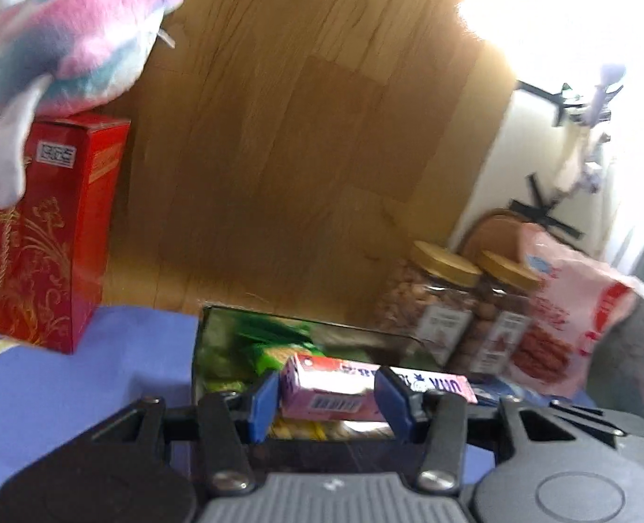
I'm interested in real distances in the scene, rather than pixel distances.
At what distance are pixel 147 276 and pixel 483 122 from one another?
0.453 metres

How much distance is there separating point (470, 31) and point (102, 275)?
1.651 ft

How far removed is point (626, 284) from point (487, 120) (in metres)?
0.342

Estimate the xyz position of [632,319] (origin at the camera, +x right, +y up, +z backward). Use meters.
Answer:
(0.625, -0.098, -0.486)

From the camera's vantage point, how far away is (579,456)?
0.050 meters

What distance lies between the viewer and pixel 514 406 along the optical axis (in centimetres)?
8.2

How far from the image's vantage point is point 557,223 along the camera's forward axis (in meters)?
0.496

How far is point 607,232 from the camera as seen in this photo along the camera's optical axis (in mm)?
557

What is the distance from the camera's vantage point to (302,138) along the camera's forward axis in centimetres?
35.4

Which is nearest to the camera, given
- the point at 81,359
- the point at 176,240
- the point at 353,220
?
the point at 81,359

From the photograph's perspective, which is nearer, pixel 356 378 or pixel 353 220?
pixel 356 378

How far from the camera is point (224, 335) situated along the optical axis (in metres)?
0.271

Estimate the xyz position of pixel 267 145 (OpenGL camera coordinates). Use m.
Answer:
(-0.057, 0.122, -0.349)

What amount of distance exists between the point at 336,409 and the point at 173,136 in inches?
12.11

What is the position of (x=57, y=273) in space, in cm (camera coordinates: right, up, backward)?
(-21.2, -0.4, -22.1)

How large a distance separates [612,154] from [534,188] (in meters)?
0.247

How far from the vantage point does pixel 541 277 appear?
435 mm

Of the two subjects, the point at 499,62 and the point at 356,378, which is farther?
the point at 499,62

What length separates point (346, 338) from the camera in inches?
12.75

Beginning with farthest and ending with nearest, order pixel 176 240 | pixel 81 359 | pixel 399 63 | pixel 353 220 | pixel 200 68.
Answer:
pixel 353 220
pixel 176 240
pixel 399 63
pixel 200 68
pixel 81 359

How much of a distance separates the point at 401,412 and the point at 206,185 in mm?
320

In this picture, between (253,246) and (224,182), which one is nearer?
(224,182)

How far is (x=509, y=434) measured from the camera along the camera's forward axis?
0.222 feet
